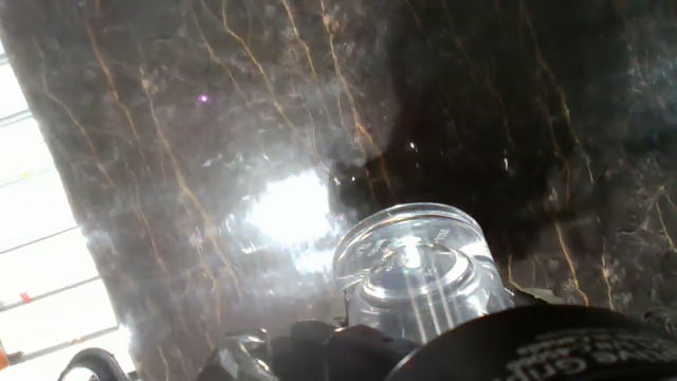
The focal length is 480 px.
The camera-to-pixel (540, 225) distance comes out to 373 mm.
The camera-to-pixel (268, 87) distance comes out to 373 mm.
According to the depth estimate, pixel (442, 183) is 373 mm from the camera.
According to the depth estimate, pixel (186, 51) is 374 mm from the camera.
